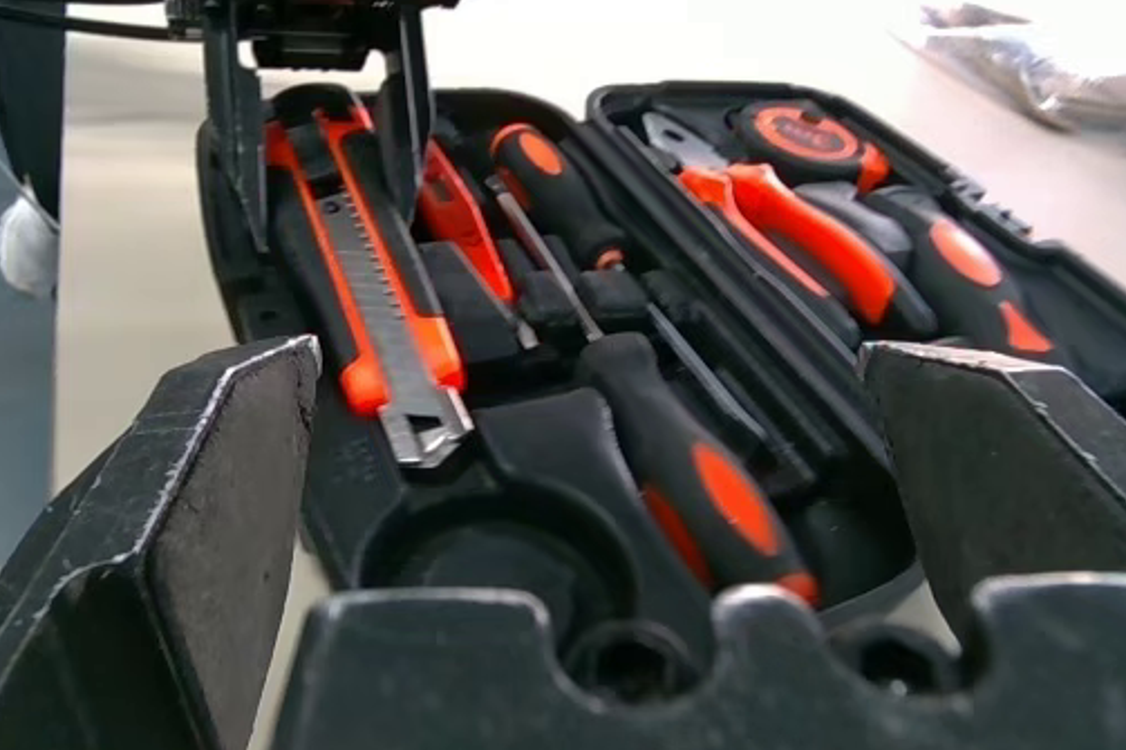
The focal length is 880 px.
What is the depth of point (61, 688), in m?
0.056
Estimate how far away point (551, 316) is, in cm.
25.1
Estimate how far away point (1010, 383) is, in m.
0.074
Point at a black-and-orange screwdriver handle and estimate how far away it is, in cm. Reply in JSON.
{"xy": [706, 500], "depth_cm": 20.1}
